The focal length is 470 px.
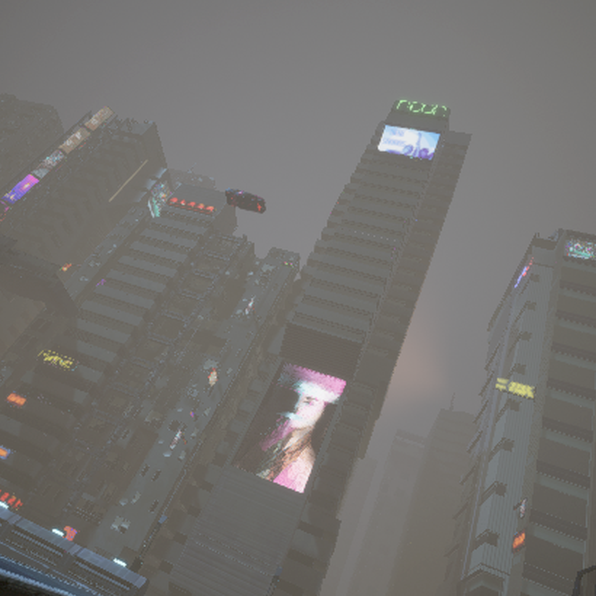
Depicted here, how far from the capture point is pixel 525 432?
58.2 meters

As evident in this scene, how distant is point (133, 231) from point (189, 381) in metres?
29.1

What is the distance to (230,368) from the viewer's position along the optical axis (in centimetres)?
5706

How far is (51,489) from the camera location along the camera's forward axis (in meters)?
46.7

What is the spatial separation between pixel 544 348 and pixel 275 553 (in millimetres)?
46630

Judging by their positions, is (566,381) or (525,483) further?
(566,381)

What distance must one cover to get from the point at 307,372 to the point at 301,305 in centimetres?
1920

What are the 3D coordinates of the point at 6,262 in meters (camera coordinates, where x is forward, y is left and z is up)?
(49.11, 31.36, 3.63)

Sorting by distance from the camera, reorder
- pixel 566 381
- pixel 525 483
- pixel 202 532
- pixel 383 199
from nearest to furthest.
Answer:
pixel 202 532
pixel 525 483
pixel 566 381
pixel 383 199

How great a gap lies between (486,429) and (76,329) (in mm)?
59392

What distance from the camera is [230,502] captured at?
145 ft

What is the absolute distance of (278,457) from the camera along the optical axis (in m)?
66.9

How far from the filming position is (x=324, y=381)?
2852 inches

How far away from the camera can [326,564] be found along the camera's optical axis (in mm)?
43612

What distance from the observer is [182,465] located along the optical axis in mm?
48377

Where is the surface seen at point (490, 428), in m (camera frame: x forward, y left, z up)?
(66.25, -27.37, -18.91)

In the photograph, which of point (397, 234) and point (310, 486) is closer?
point (310, 486)

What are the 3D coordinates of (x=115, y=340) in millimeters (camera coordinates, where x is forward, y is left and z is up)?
(56353, 22791, -5510)

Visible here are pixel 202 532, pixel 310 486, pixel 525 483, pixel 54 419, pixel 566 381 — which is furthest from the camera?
pixel 566 381

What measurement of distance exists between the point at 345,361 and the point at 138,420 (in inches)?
993

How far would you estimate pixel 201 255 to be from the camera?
6754 cm

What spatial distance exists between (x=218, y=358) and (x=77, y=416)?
17953 mm

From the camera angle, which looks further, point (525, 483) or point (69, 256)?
point (69, 256)
